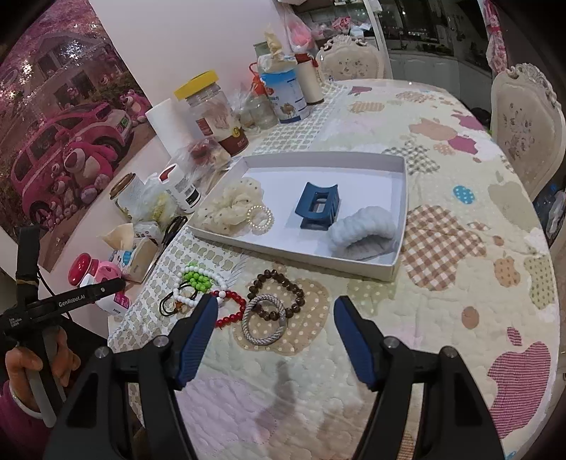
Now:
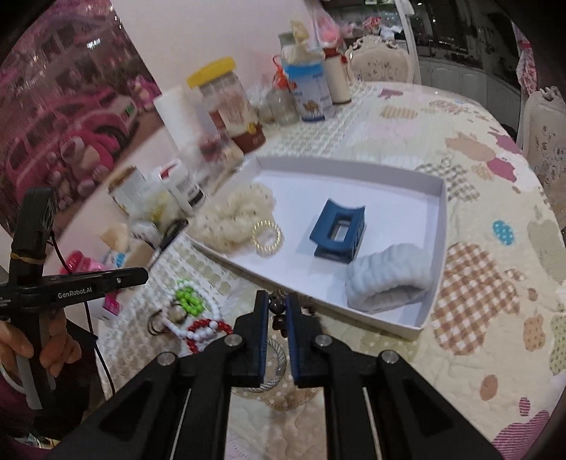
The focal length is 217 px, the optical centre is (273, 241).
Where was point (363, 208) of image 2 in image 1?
[336, 185]
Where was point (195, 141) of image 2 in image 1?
[185, 147]
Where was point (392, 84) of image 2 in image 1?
[361, 81]
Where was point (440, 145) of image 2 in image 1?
[404, 131]
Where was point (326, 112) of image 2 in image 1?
[301, 113]
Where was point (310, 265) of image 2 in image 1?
[298, 235]
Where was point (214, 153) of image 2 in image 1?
[205, 157]
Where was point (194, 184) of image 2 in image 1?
[190, 184]
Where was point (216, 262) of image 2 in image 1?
[217, 246]
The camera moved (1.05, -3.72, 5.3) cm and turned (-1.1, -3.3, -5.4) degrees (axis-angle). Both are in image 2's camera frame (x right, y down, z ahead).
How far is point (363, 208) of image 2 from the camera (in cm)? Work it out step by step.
Match in image 1: (336, 185)
Lens distortion: too large to triangulate
Depth by eye ~ 23.0 cm
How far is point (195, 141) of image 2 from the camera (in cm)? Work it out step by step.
Match in image 1: (185, 147)
Lens distortion: too large to triangulate
Depth by eye ~ 43.5 cm
